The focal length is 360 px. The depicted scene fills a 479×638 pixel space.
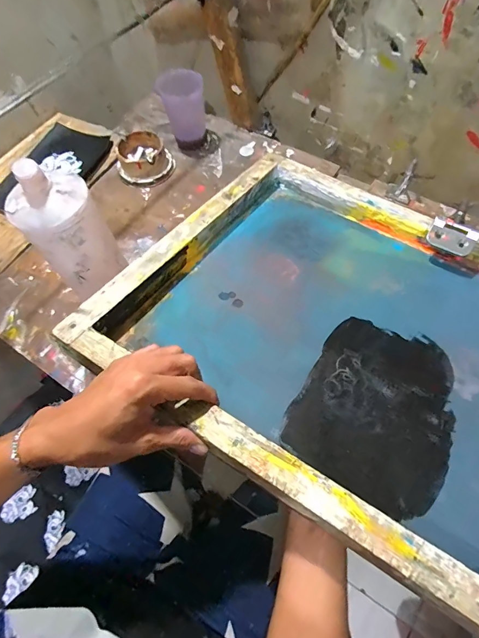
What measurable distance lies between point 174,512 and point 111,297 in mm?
315

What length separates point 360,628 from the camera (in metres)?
0.858

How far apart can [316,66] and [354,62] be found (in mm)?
64

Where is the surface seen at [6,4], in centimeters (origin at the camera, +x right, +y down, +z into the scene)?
(-39.1, -52.9, 60.9)

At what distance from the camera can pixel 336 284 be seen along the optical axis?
1.559 ft

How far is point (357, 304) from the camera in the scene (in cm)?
45.4

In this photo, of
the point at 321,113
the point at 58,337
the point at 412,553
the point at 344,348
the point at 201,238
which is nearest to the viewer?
the point at 412,553

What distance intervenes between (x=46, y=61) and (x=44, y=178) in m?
0.547

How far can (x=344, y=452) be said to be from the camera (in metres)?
0.349

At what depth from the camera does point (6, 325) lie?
54.1cm

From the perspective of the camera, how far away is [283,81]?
24.80 inches

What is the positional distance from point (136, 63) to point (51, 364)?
0.690 meters

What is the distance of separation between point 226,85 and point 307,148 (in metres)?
0.187

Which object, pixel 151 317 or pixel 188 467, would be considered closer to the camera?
pixel 151 317

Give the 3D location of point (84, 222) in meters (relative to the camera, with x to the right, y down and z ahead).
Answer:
(-0.161, -0.100, 0.379)

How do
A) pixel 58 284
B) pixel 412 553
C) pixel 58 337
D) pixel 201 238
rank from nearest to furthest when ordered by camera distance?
1. pixel 412 553
2. pixel 58 337
3. pixel 201 238
4. pixel 58 284

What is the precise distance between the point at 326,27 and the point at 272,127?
20.3 centimetres

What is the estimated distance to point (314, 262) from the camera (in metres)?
0.501

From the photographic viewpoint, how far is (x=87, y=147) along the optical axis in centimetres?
67.8

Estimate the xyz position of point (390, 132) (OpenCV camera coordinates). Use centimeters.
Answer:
(24.5, -30.4, 58.9)

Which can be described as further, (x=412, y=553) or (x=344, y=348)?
(x=344, y=348)

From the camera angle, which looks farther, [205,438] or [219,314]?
[219,314]

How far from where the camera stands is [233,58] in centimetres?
61.4
